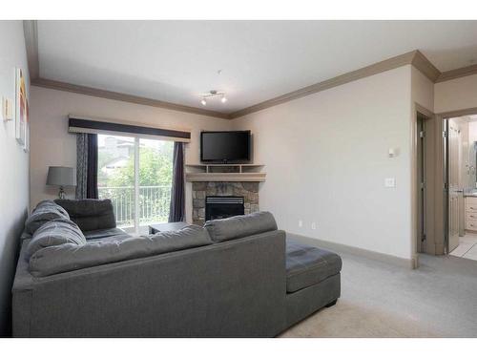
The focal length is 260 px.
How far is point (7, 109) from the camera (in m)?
1.506
